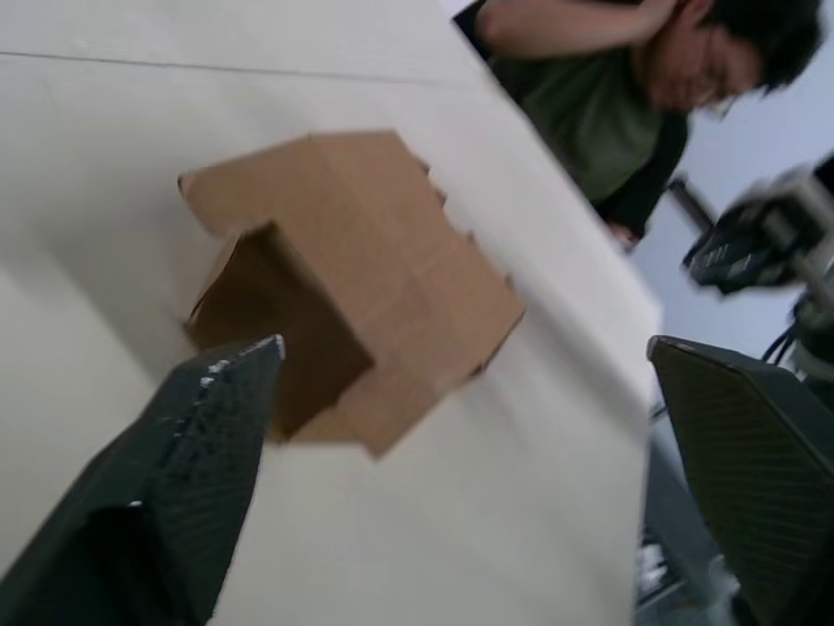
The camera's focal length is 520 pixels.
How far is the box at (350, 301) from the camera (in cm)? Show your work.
Physical span: about 10.1 cm
Endpoints: (231, 162), (436, 402)
Span in the image = sqrt((436 - 231)^2 + (402 - 162)^2) = 316 px
Distance = focal length * physical span / span in the image = 520 * 10.1 / 316 = 16.6 cm
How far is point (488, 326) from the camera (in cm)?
20.4
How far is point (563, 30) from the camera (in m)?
0.86
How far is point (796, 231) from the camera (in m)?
0.28
